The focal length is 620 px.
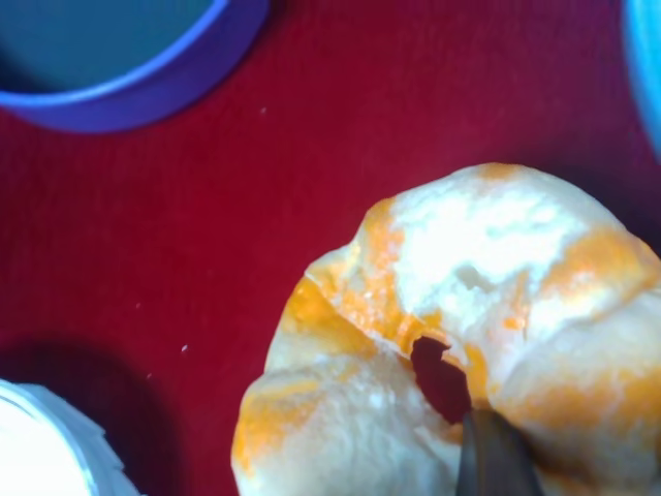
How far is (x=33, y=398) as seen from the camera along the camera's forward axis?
19.5 cm

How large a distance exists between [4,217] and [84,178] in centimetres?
3.3

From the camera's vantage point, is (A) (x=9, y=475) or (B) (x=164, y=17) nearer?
(A) (x=9, y=475)

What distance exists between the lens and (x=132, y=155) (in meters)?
0.233

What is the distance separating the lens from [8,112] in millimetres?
240

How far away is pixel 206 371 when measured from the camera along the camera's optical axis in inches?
8.66

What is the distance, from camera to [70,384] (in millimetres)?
223

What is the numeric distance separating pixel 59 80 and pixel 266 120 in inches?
3.20

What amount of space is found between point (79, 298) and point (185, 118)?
76 millimetres

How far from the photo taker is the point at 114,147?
23.4 cm

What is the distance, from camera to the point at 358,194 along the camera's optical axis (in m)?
0.223

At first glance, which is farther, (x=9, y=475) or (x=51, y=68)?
(x=51, y=68)

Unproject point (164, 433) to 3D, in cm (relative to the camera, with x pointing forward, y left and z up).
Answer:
(21.8, 5.9, -6.2)

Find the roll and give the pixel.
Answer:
[454, 311]

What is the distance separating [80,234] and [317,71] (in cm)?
10.5

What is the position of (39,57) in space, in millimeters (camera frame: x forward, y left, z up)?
(240, 113, 74)

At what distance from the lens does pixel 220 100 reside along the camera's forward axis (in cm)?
23.2
